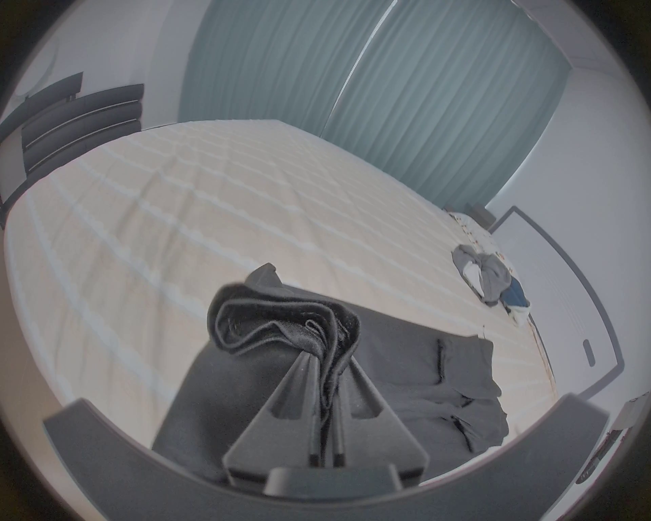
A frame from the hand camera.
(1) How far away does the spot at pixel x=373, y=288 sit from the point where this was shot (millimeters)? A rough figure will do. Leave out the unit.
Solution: 262
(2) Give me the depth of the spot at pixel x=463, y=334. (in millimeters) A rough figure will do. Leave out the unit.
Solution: 284
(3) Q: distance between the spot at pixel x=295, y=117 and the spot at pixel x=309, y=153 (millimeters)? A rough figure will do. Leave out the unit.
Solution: 984
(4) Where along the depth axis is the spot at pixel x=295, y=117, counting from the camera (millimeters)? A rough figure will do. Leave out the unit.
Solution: 1204
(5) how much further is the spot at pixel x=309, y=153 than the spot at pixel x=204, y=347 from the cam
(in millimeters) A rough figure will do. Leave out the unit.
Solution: 505
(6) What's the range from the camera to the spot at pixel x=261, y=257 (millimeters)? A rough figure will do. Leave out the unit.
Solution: 215
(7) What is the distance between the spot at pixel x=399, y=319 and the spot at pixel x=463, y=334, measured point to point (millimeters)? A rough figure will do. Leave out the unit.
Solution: 196
